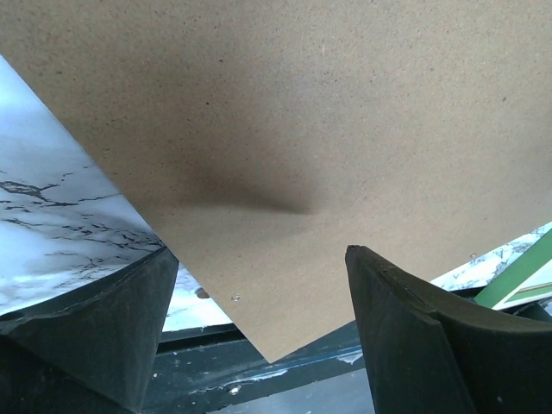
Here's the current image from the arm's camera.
Does the plain brown backing board at (277, 134) lie closer than 80 millimeters to the tips of the claw?
yes

